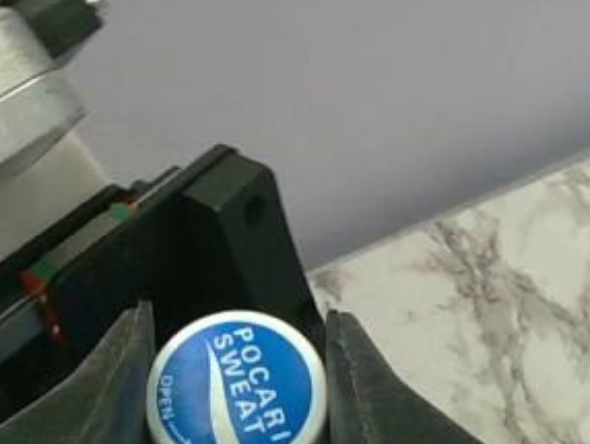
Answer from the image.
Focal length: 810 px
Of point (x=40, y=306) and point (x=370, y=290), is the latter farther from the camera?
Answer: Yes
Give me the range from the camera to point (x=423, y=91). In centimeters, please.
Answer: 71.4cm
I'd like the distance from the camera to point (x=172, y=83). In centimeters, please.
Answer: 62.3cm
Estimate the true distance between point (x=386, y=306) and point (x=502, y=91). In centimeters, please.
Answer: 22.5cm
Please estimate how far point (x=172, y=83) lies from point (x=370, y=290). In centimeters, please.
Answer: 25.8cm
